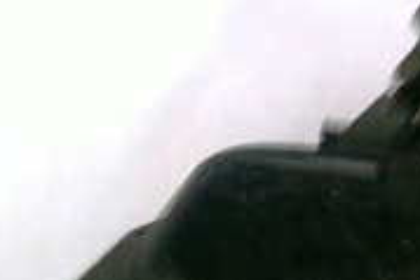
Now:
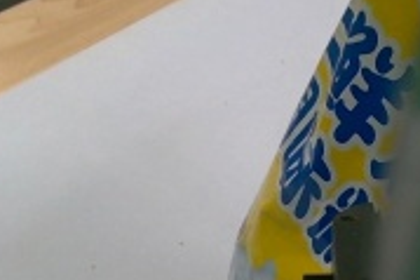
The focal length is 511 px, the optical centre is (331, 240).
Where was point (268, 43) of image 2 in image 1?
out of view
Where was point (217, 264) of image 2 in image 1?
out of view
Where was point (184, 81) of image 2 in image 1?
out of view
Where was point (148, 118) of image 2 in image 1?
out of view
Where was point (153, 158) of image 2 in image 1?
out of view
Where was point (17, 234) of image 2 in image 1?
out of view
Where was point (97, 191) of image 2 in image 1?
out of view
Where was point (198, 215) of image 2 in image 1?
out of view
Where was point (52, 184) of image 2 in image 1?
out of view
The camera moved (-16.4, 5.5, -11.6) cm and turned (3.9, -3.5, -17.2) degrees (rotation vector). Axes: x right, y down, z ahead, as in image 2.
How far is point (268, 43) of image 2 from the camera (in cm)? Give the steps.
Match in image 1: out of view, so can't triangulate
Depth by eye ~ 33.9 cm
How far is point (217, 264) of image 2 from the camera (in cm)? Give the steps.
Match in image 1: out of view, so can't triangulate
Depth by eye ~ 23.8 cm
